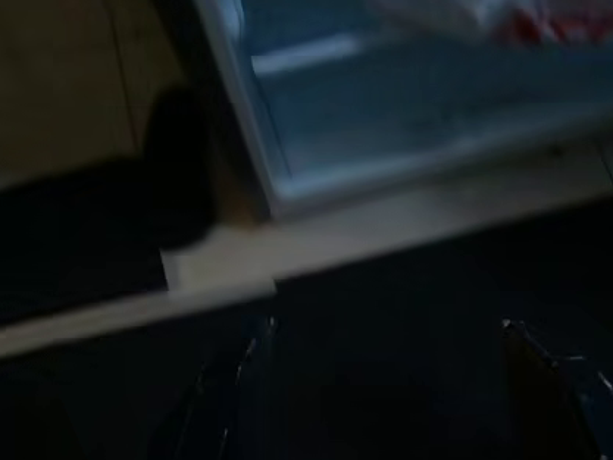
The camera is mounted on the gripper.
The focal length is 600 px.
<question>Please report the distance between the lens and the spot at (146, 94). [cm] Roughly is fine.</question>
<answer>83</answer>
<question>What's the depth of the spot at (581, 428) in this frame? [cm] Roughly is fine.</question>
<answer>8</answer>
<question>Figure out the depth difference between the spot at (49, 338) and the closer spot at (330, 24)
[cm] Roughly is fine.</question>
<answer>24</answer>
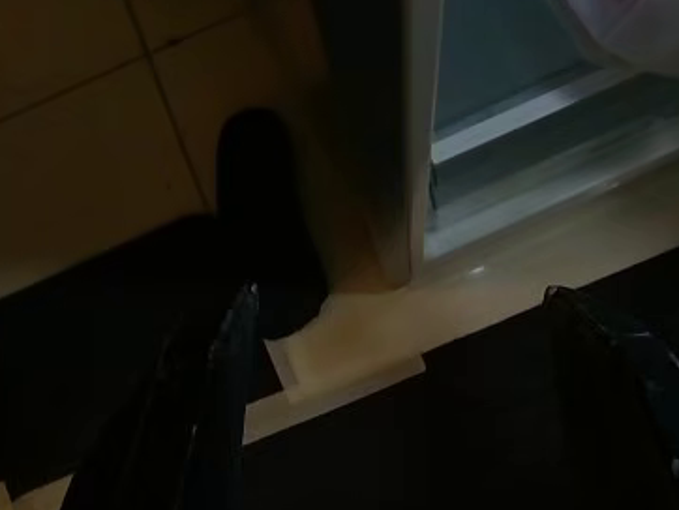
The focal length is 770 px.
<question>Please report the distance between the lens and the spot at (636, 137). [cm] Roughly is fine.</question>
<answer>61</answer>
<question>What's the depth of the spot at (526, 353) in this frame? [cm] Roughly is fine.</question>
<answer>70</answer>
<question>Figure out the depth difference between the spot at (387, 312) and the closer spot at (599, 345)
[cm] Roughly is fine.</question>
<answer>62</answer>
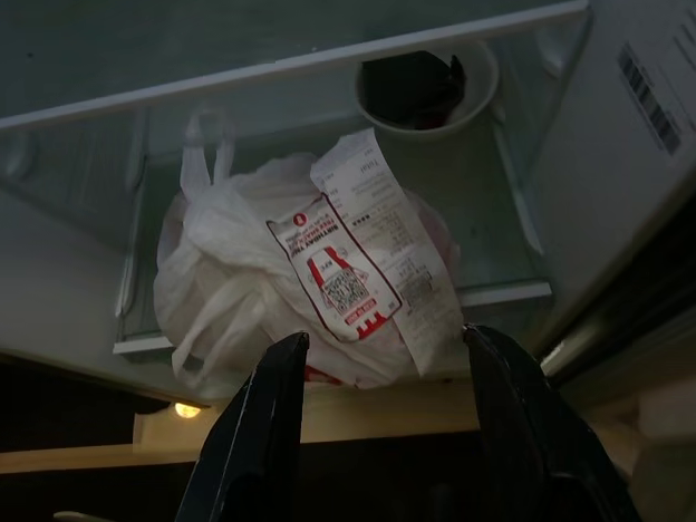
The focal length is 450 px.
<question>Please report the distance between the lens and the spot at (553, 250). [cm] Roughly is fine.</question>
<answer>41</answer>
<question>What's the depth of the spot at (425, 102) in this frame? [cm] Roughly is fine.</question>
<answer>48</answer>
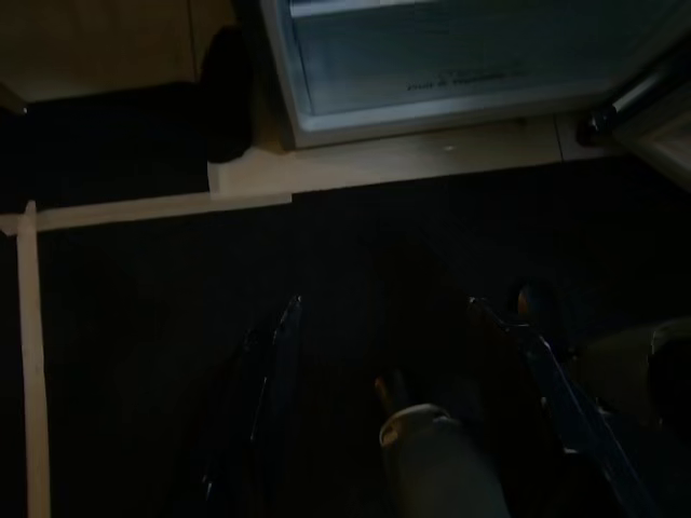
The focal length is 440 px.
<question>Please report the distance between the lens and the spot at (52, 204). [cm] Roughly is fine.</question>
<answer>69</answer>
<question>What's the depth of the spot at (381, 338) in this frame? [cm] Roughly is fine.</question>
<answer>67</answer>
